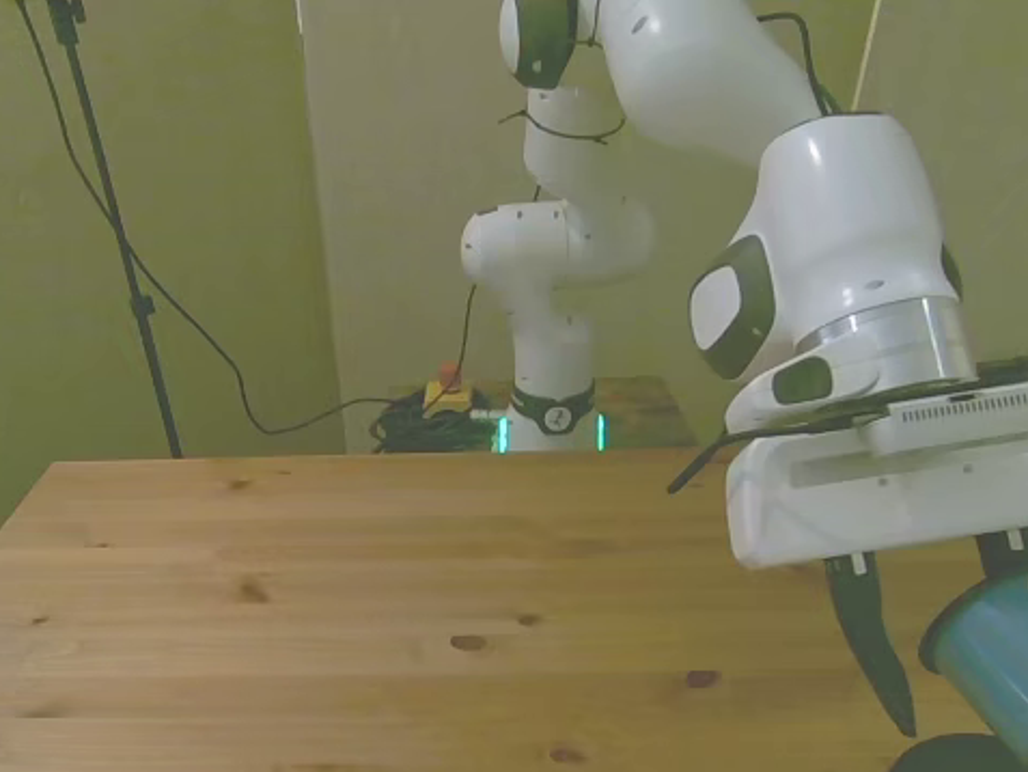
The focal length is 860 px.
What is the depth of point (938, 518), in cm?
45.5
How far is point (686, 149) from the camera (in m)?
0.678
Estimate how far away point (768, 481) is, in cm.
46.4
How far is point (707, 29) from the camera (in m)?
0.614
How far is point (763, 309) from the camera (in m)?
0.520
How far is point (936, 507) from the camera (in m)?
0.456
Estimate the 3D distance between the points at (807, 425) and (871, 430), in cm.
3.7
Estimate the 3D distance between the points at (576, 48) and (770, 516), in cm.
51.6
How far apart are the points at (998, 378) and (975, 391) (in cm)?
1.9
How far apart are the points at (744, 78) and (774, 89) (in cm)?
2.4
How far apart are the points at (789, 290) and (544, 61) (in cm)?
40.0
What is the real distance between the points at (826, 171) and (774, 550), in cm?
21.3
